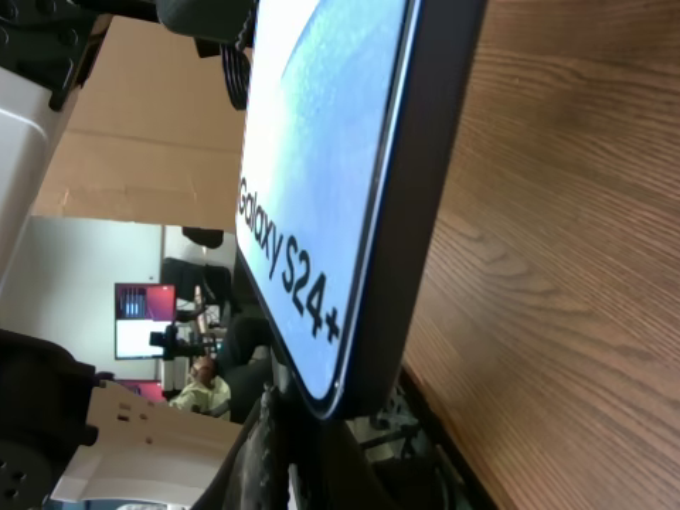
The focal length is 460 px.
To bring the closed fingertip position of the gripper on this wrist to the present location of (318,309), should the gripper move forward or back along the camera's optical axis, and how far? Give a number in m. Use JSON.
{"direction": "back", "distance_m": 0.037}

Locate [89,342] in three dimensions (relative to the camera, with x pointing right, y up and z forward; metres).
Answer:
(-2.008, -0.699, 3.558)

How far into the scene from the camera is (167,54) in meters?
0.776

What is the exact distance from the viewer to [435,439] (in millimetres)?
480

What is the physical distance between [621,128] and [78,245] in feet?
12.555

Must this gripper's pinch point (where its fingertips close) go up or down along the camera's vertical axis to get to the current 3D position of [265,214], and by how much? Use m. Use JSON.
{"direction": "up", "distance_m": 0.042}

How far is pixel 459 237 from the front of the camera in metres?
0.484

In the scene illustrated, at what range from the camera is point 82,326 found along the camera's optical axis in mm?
3528

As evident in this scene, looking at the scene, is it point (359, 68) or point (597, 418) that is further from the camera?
point (597, 418)

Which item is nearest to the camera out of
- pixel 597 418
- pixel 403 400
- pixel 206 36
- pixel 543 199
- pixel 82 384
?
pixel 206 36

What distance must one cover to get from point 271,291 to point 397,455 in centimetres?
48.7

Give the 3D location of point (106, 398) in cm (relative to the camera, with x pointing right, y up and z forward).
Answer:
(-15.9, -9.8, 30.3)

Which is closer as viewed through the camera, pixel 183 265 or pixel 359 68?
pixel 359 68

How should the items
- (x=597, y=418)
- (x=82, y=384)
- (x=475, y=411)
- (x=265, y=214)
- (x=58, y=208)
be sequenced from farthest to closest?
(x=58, y=208)
(x=475, y=411)
(x=597, y=418)
(x=82, y=384)
(x=265, y=214)

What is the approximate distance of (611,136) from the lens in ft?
1.084

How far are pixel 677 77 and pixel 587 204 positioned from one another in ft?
0.307

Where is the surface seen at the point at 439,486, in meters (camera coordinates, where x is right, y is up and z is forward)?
(0.093, -0.217, 0.437)

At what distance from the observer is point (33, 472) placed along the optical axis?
24.7 centimetres

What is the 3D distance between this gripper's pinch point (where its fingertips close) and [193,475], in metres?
0.268

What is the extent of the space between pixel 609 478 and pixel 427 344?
0.230 m

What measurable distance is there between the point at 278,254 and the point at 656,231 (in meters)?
0.307

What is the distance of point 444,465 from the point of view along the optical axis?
0.452m

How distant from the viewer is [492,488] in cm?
42.4

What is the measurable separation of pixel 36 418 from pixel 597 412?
365mm

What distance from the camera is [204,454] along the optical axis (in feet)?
1.047

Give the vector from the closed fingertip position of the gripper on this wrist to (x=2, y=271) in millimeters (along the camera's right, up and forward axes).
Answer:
(-165, 26, 126)

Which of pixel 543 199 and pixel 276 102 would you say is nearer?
pixel 276 102
